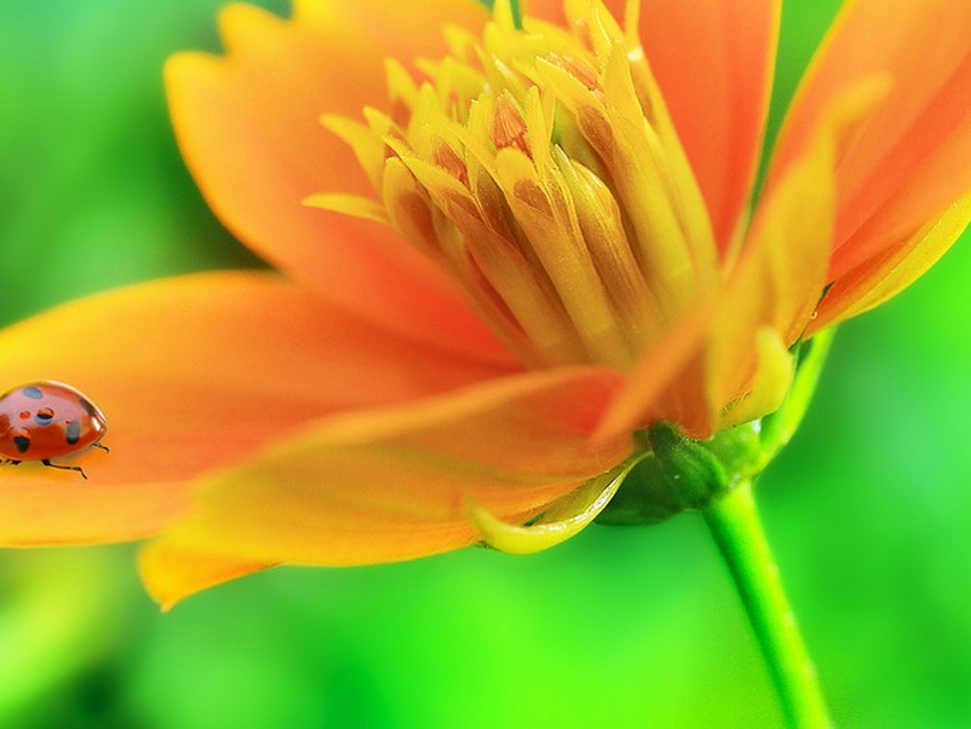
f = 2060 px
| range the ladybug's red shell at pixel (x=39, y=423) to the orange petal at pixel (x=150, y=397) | 0.010 m |
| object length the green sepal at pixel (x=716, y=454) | 0.012 m |
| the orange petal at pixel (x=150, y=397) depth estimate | 0.095 m |
